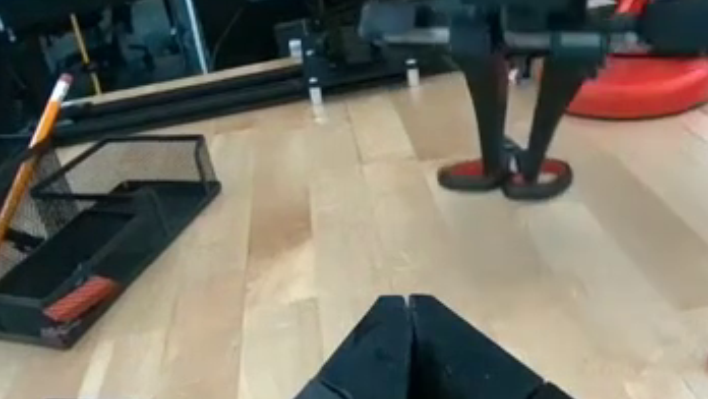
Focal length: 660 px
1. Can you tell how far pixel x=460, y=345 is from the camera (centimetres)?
8.5 centimeters or so.
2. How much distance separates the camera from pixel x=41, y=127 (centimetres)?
Around 44.3 centimeters.
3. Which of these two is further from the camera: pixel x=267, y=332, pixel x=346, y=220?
I think pixel x=346, y=220.
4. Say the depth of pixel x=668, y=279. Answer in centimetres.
37.3 centimeters from the camera.
